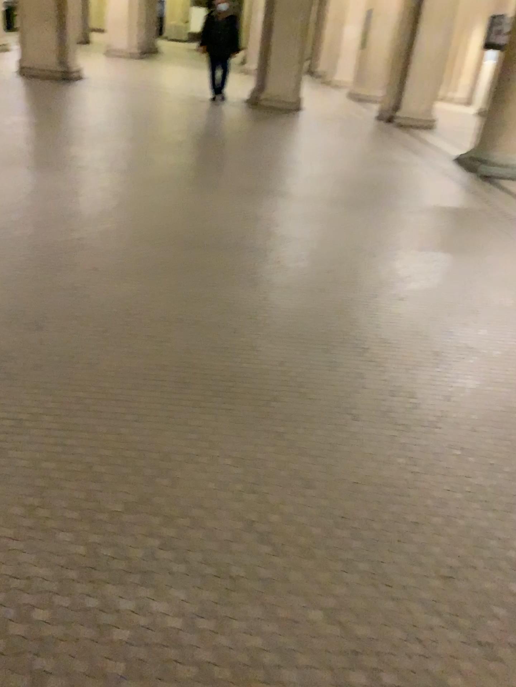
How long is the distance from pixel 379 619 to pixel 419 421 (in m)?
0.94

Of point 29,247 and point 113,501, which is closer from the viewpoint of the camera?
point 113,501

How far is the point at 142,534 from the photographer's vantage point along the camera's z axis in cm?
158

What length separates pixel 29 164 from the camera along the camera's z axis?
191 inches

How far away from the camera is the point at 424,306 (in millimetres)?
3248

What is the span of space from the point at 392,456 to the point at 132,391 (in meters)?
0.99

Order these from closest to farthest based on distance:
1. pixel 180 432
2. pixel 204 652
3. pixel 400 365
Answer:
pixel 204 652 < pixel 180 432 < pixel 400 365

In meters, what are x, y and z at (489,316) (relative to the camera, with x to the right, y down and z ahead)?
(1.32, -0.11, 3.24)

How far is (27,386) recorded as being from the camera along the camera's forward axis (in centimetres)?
212

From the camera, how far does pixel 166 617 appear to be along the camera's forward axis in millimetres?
1371

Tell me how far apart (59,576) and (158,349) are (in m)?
1.17

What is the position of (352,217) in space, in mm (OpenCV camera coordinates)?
(764, -956, 4590)

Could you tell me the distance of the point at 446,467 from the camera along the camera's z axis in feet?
6.62

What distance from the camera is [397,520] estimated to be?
1.76 metres

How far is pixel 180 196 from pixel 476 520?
11.3ft

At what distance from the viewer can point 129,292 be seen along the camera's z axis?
2.92m

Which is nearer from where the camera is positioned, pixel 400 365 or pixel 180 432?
pixel 180 432

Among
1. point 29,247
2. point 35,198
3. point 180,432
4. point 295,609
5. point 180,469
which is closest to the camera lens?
point 295,609

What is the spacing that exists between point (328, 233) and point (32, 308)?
2.26 m

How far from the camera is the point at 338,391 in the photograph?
2.35m

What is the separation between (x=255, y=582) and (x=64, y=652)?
0.48m

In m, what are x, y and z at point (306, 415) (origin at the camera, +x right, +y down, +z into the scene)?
(0.19, 0.31, 2.18)

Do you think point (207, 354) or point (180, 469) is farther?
point (207, 354)
